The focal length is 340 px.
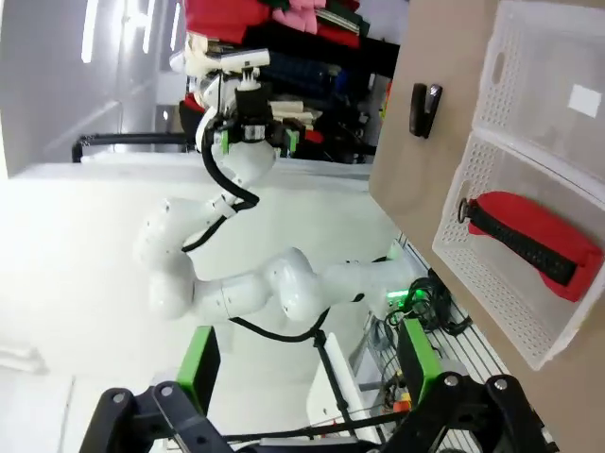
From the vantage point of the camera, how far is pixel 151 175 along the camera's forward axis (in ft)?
5.619

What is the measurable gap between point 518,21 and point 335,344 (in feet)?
4.010

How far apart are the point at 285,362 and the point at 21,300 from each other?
213.0cm

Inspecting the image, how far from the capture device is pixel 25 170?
1580 mm

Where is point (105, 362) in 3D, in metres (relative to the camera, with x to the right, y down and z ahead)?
(-1.559, 1.008, 2.213)

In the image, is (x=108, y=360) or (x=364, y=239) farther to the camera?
(x=108, y=360)

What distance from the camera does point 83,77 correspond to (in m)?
2.294

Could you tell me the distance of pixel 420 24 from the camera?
658 mm

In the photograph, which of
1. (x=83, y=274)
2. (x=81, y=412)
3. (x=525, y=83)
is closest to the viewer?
(x=525, y=83)

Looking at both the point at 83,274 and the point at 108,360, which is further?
the point at 108,360

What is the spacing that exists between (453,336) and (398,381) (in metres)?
0.239

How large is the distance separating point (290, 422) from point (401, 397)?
6.323 feet

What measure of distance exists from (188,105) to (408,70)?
1.488 m

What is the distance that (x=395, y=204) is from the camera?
2.672ft

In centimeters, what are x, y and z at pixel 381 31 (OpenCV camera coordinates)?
(54.8, -147.1, 216.1)

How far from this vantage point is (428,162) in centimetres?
68.2

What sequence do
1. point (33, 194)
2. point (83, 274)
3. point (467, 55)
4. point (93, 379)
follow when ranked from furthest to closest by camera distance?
1. point (93, 379)
2. point (83, 274)
3. point (33, 194)
4. point (467, 55)

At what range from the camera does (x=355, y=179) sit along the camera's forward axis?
6.568ft

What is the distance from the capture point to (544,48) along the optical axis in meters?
0.364

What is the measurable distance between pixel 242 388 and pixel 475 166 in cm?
271.5

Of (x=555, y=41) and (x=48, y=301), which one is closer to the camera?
(x=555, y=41)

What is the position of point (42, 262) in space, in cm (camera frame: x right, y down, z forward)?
(-167.0, 18.8, 170.9)

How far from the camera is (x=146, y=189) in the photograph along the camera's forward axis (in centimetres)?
165.1
